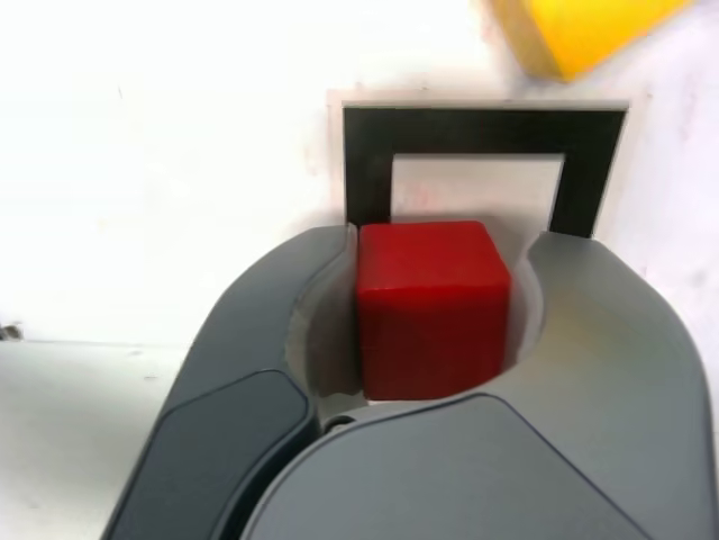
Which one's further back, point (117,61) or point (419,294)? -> Point (117,61).
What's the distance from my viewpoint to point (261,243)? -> Around 18.1 cm.
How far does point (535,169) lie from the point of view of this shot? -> Around 16.0 cm.
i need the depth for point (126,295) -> Around 19.7 cm.
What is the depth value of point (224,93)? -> Around 15.3 cm.
